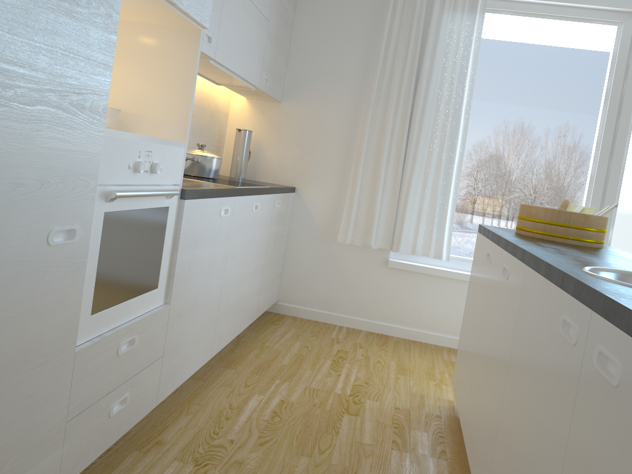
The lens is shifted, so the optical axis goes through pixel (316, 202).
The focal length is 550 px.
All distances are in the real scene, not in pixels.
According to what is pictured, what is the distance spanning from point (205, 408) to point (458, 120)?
8.12ft

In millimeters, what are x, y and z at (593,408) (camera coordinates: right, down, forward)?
(494, 366, 972)

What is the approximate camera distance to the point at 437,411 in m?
2.73

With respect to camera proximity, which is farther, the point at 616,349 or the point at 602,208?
the point at 602,208

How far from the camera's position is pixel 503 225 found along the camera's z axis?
3882mm

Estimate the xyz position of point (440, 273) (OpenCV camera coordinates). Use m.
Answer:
(0.88, 0.50, 3.83)

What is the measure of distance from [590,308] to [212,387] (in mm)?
1971

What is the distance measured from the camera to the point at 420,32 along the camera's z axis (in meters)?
3.78

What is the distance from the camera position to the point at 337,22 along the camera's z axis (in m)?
3.94

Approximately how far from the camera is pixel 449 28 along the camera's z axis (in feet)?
12.3

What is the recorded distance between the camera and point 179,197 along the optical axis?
2.06m

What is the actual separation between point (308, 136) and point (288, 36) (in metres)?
0.73

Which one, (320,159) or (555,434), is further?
(320,159)

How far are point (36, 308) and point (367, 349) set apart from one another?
255cm

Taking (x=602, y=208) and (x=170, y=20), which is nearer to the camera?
(x=170, y=20)

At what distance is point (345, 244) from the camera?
398cm

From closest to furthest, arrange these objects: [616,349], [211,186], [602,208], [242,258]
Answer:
1. [616,349]
2. [211,186]
3. [242,258]
4. [602,208]

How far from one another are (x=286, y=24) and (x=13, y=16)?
2.89 metres

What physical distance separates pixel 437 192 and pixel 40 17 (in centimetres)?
298

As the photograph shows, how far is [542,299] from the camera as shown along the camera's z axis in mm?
1412

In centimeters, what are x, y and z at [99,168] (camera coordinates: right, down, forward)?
(-58, -9, 146)

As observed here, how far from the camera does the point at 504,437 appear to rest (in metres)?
1.57

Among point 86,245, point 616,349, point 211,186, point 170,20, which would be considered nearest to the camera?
point 616,349
